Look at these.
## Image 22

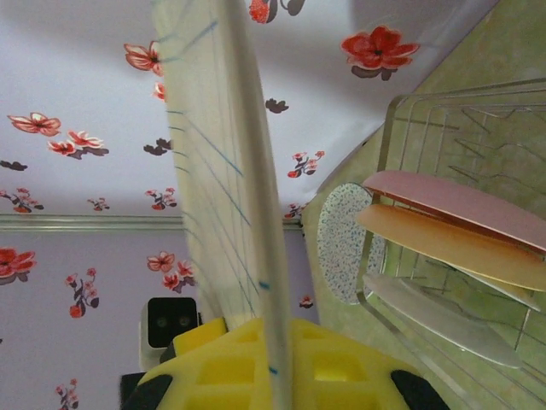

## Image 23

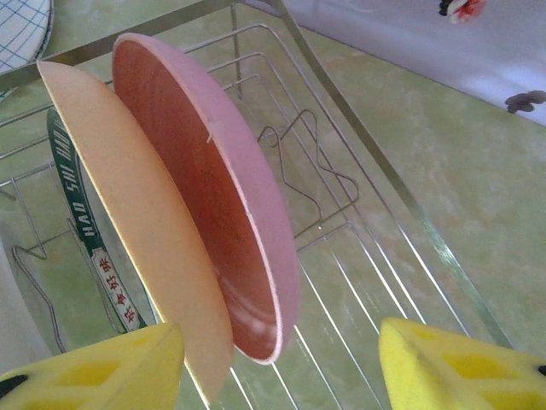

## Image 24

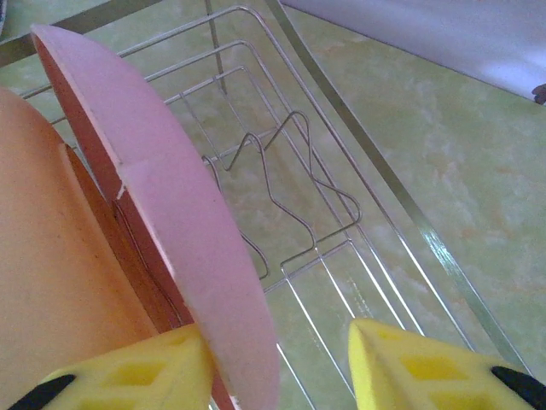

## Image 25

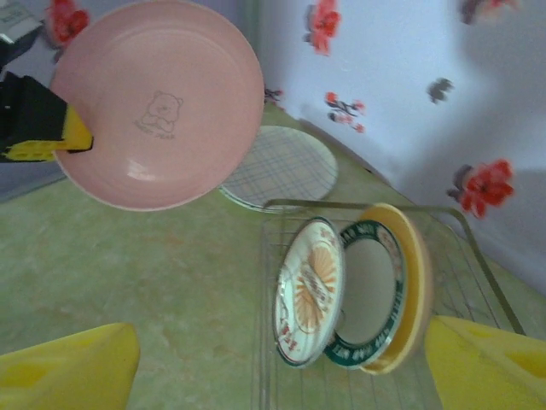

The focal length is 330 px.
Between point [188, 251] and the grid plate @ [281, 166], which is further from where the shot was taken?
the grid plate @ [281, 166]
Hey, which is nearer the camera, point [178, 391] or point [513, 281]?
point [178, 391]
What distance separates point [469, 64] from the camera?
48.1cm
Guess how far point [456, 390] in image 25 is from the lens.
7.9cm
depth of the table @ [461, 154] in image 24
31.1cm
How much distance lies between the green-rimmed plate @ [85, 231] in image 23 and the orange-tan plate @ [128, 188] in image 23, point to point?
19.2cm
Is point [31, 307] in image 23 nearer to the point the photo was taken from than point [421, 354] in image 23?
nope
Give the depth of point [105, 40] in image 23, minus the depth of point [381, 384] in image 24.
15.6cm
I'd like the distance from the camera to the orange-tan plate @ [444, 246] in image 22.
27.8cm
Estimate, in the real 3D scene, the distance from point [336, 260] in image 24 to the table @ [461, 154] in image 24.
15.8cm
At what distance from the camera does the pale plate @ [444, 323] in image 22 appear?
31.4cm
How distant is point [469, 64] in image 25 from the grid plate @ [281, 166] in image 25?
36.1cm
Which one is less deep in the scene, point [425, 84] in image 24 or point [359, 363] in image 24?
point [359, 363] in image 24
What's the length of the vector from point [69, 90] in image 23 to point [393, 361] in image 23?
14.1cm
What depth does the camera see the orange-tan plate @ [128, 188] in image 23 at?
11.1cm
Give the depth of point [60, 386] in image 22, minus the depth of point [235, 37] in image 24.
37.8cm
